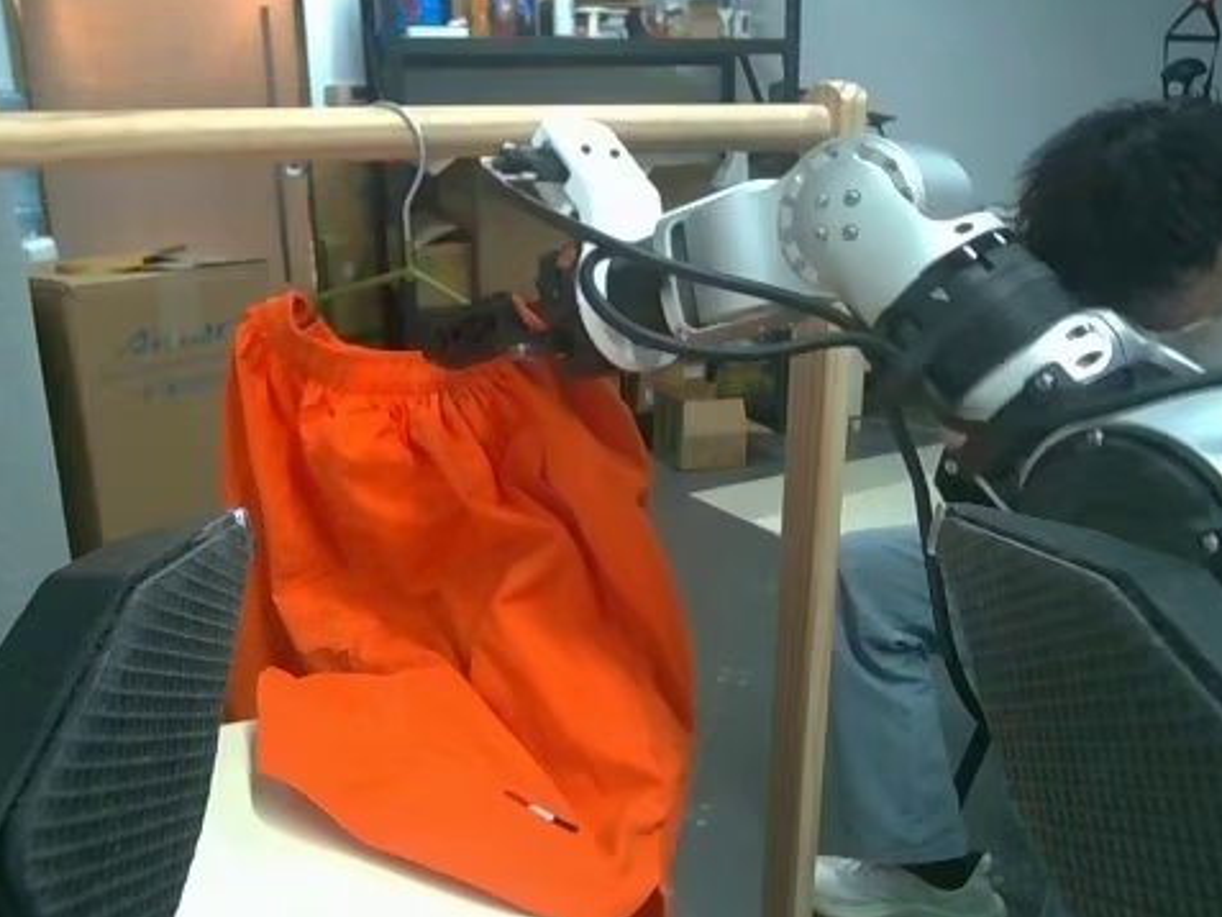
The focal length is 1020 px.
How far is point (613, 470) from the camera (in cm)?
51.2
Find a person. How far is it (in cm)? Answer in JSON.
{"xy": [1148, 211], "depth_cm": 86.9}
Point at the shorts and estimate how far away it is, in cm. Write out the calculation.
Location: (449, 598)
Opposite edges: (459, 308), (459, 882)
Size in the image = 882 − 308 = 574 px
Physical size ≈ 26.9 cm
Distance = focal length × physical size ÷ size in the image = 1020 × 26.9 ÷ 574 = 47.8 cm
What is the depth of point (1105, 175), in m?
0.874
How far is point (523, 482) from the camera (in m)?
0.520
